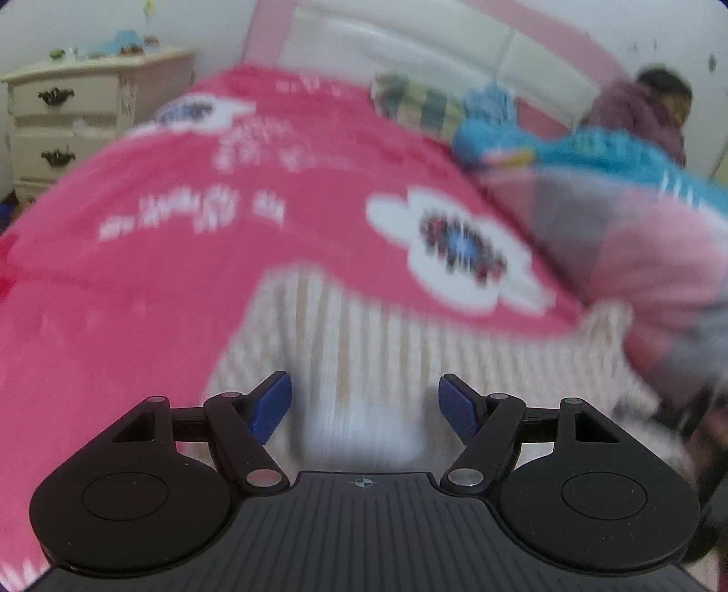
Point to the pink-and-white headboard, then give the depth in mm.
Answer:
(409,41), 734 mm

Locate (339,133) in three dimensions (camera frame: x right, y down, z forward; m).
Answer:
(-0.050, -0.287, 0.540)

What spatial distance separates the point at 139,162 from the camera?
0.980 feet

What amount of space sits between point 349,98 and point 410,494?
2.740 ft

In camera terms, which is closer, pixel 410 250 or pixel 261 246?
pixel 261 246

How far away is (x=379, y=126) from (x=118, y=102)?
609mm

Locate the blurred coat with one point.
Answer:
(387, 355)

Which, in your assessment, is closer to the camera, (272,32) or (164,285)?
(164,285)

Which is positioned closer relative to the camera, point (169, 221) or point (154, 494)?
point (154, 494)

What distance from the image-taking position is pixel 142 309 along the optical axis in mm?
187

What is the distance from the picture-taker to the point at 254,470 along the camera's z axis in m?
0.06

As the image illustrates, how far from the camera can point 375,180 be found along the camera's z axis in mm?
451

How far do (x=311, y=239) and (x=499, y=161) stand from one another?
0.37m

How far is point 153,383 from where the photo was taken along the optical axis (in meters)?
0.16

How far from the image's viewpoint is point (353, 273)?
11.48 inches

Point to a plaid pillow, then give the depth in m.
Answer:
(419,105), 0.675 m

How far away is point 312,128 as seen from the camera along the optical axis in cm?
51.8

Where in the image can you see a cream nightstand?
(68,119)

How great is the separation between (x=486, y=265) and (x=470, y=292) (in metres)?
0.07

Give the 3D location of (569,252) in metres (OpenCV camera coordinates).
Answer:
(0.272, -0.061, 0.398)

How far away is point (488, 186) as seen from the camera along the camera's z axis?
517mm

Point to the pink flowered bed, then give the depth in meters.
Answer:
(159, 237), 0.236 meters
